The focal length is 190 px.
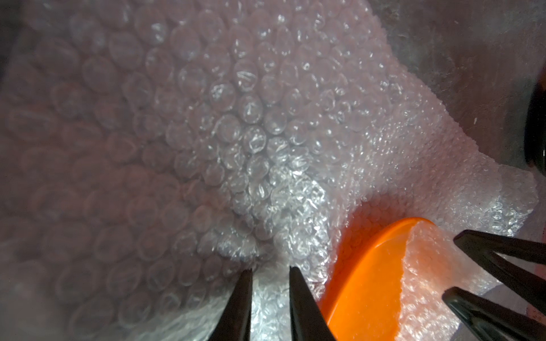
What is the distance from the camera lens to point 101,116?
0.064 metres

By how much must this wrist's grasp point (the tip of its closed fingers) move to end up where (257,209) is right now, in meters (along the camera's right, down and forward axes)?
(-0.007, -0.031, 0.001)

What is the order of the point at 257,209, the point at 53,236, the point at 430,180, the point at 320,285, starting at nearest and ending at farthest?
the point at 53,236
the point at 257,209
the point at 320,285
the point at 430,180

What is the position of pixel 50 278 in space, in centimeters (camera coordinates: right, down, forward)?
(-7.4, 3.5, 6.4)

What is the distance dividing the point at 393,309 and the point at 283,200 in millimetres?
130

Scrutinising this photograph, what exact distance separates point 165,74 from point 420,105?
0.170 meters

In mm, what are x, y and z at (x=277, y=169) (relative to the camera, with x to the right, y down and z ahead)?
(3, 0, 97)

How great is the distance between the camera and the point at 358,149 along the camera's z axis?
0.116 metres

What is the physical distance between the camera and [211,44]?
0.076 meters

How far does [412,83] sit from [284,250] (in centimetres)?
14.3

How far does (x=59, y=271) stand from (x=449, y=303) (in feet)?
0.607

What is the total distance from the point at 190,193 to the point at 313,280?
0.286 ft

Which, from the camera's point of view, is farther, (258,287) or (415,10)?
(415,10)

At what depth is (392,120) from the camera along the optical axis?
0.129 m

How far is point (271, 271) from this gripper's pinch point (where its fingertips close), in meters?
0.009

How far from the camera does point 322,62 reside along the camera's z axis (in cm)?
9.7

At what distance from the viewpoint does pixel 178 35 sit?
7.1 cm

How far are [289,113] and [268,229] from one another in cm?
5.6

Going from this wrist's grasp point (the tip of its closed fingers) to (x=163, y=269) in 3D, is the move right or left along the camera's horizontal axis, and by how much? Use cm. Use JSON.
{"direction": "left", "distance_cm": 4.5}

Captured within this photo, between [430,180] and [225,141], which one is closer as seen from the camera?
[225,141]

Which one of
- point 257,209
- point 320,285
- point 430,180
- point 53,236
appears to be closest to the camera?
point 53,236

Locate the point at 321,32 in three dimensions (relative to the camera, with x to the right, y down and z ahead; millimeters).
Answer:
(25, -64, 96)

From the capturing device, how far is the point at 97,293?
0.230ft

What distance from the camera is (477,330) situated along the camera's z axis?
104 millimetres

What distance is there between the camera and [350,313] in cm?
12.7

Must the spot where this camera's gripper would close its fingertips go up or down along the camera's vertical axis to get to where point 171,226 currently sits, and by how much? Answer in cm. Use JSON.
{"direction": "up", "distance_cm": 2.8}

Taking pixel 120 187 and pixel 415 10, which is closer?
pixel 120 187
